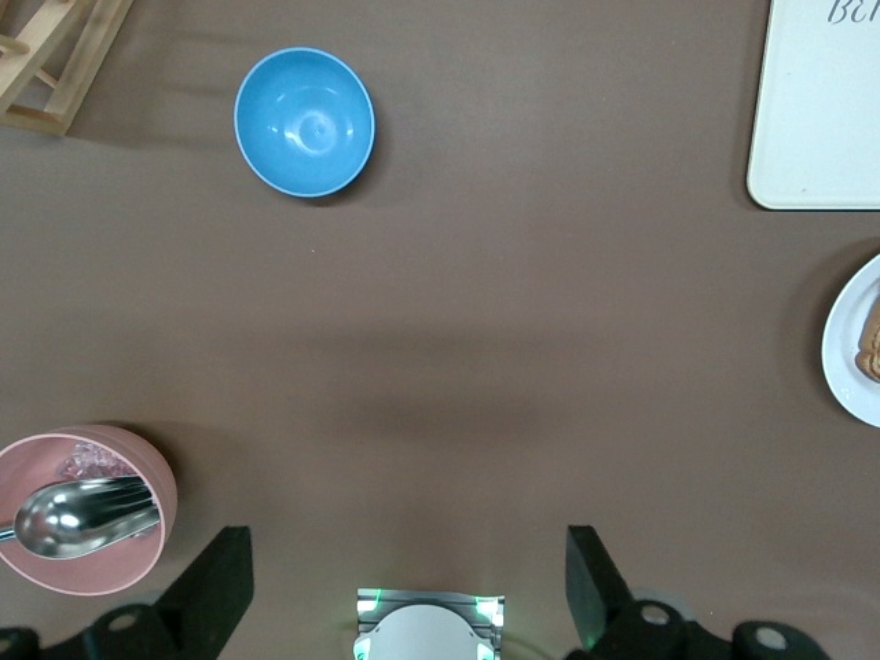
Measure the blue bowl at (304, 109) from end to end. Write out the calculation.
True span ≈ 13.4 cm
Endpoints: (254, 172), (353, 73)
Span in the image = √((353 − 254)² + (172 − 73)²) = 140 px
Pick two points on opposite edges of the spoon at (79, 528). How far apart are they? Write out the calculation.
True span ≈ 8.6 cm
Endpoints: (70, 482), (85, 555)
Span in the image = √((85 − 70)² + (555 − 482)²) = 75 px
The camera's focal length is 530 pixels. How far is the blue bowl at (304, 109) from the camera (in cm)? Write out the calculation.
Depth = focal length × true span / span in the image = 530 × 13.4 / 140 = 50.7 cm
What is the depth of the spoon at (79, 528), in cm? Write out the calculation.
Depth = focal length × true span / span in the image = 530 × 8.6 / 75 = 60.8 cm
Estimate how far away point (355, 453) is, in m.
0.644
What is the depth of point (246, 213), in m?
0.574
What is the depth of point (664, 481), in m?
0.648
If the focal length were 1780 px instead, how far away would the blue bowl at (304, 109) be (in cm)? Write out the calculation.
Depth = focal length × true span / span in the image = 1780 × 13.4 / 140 = 170.4 cm
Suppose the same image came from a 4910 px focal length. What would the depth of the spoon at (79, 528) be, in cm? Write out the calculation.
Depth = focal length × true span / span in the image = 4910 × 8.6 / 75 = 563.0 cm
